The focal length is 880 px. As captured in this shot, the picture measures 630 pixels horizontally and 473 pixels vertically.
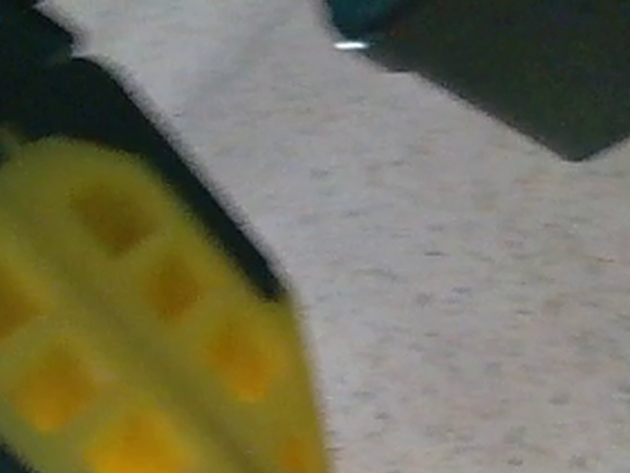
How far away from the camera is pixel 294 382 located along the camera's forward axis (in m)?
0.115

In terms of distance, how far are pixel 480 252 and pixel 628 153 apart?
0.167ft

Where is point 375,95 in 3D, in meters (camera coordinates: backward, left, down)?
(-0.308, -0.021, -0.047)

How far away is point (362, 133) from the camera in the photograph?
0.308 meters

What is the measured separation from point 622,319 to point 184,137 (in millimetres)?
234

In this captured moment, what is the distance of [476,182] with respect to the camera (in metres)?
0.263

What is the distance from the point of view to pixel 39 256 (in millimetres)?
100

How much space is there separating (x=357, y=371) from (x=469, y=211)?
63 millimetres

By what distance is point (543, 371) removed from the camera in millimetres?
227

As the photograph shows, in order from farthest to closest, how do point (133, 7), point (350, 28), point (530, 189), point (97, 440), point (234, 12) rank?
point (133, 7), point (234, 12), point (530, 189), point (350, 28), point (97, 440)

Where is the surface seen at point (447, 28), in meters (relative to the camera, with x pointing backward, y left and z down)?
(-0.178, -0.026, -0.041)

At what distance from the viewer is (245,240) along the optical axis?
0.393ft

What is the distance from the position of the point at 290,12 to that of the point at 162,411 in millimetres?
278

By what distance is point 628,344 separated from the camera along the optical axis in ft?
0.691

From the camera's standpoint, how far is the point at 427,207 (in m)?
0.275

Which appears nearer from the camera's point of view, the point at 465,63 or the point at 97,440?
the point at 97,440

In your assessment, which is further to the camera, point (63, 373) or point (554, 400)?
point (554, 400)

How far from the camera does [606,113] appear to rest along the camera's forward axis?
0.213 m

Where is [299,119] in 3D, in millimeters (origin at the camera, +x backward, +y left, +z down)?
(-337, 5, -43)

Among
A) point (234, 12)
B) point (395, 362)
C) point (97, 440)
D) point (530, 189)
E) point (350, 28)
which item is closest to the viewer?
point (97, 440)

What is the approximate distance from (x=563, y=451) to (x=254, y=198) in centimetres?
17.1

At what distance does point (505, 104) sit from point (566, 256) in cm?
5.0

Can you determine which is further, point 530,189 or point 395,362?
point 395,362
